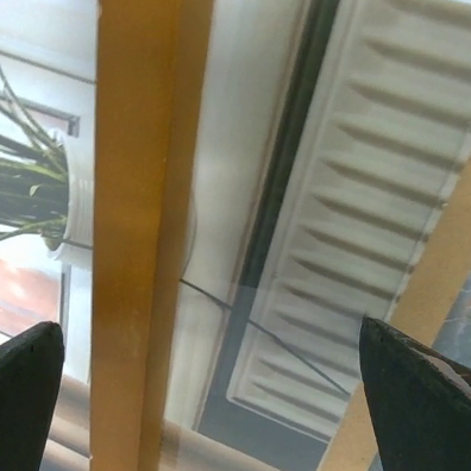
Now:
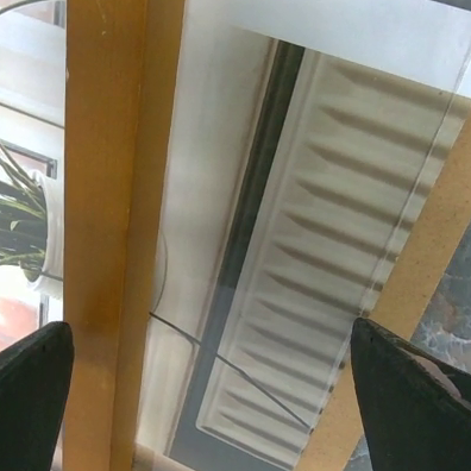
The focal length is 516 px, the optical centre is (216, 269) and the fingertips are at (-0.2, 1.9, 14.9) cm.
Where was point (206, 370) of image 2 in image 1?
[236, 339]
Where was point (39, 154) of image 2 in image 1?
[61, 111]
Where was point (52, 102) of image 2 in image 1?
[75, 54]
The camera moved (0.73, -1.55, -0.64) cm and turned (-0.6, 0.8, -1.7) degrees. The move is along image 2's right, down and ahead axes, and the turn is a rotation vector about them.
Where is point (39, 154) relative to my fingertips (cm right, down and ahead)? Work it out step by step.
Same point in image 1: (61, 111)
Lens distortion: small
Corrected for the turn = (61, 111) rotated by (0.6, -0.8, 1.7) degrees = (57, 100)
Parallax in y = 100 - 154 = -54 px
Pixels from centre = 100 - 269 = -169 px
Depth = (focal length * move down - pixels from centre * move ahead) / parallax = (516 * (-1.55) - (-169) * (-0.64)) / (-54) = (-799.8 - 108.16) / (-54) = -907.96 / (-54) = 16.8 cm
Right of the camera = (x - centre x) * depth / focal length = (39 - 216) * 16.8 / 516 = -5.8 cm
Down from the camera = (y - centre y) * depth / focal length = (154 - 269) * 16.8 / 516 = -3.7 cm
From the fingertips = (right, down, depth) - fingertips = (-5.8, -3.7, 16.8) - (-0.2, 1.9, 14.9) = (-5.6, -5.6, 1.9) cm
Between the fingers? no
